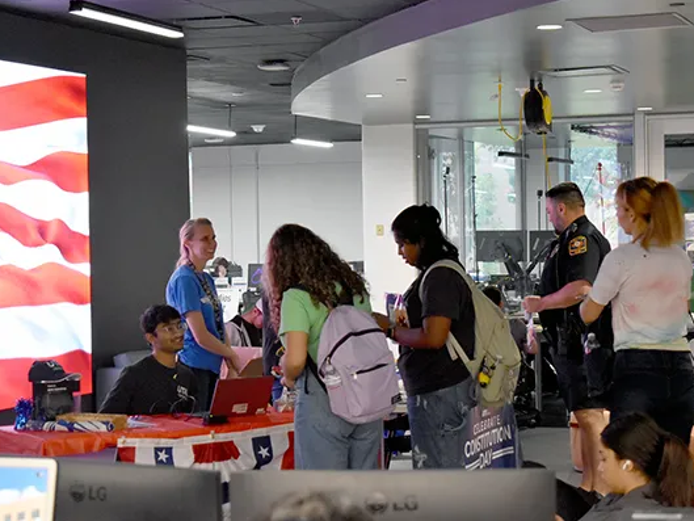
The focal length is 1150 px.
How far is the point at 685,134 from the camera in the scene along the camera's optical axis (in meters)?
13.8

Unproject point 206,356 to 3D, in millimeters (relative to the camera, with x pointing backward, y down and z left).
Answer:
(-5929, 493, 723)

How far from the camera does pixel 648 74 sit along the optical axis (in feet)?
33.7

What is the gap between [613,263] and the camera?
14.8ft

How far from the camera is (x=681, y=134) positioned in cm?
1383

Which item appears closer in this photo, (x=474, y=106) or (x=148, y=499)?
(x=148, y=499)

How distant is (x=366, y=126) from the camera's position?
1457cm

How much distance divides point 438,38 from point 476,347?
393 centimetres

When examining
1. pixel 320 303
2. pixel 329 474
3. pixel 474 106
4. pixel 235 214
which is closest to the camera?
pixel 329 474

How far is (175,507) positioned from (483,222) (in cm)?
1387

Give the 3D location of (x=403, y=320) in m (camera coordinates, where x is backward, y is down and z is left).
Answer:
(-4.81, 0.25, -0.24)

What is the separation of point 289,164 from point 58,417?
1726 cm

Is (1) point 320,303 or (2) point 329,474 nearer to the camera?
(2) point 329,474

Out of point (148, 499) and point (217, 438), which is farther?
point (217, 438)

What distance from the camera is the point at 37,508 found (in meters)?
1.95

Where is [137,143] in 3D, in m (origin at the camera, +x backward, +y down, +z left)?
(-8.91, -0.90, 1.62)

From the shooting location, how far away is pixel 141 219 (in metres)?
8.93

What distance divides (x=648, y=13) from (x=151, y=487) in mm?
6033

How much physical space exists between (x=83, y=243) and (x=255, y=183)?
13871 mm

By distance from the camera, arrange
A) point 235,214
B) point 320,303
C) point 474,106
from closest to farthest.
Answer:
1. point 320,303
2. point 474,106
3. point 235,214

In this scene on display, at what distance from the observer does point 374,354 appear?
420 cm

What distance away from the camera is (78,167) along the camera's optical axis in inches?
325

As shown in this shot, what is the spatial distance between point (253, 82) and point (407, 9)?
471cm
